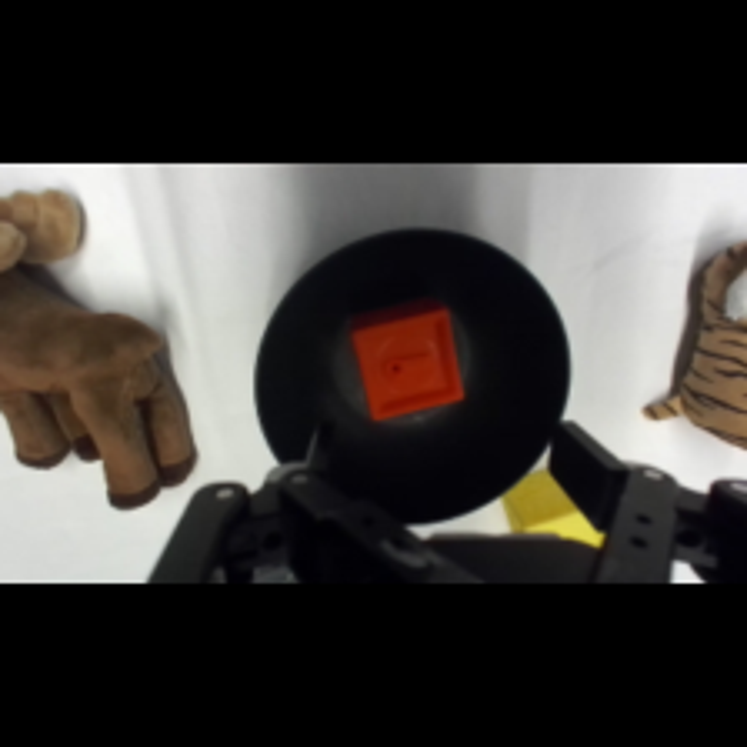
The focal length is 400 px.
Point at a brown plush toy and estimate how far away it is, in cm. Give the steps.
Position in the image: (85, 375)
Endpoints: (29, 196), (124, 509)
Span in the image = √((124 − 29)² + (509 − 196)²) = 327 px
Real span ≈ 19.4 cm
Distance from the camera = focal length × real span ÷ span in the image = 400 × 19.4 ÷ 327 = 23.7 cm
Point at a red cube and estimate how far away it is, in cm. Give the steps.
Position in the image: (405, 361)
Endpoints: (361, 371), (455, 347)
Span in the image = √((455 − 361)² + (371 − 347)²) = 97 px
Real span ≈ 5.5 cm
Distance from the camera = focal length × real span ÷ span in the image = 400 × 5.5 ÷ 97 = 22.7 cm
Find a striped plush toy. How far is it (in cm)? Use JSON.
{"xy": [708, 341], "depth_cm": 26.2}
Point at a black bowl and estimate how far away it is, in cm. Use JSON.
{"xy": [295, 358], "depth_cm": 24.9}
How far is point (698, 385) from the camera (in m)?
0.271
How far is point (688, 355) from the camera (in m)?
0.290
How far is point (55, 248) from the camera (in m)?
0.240
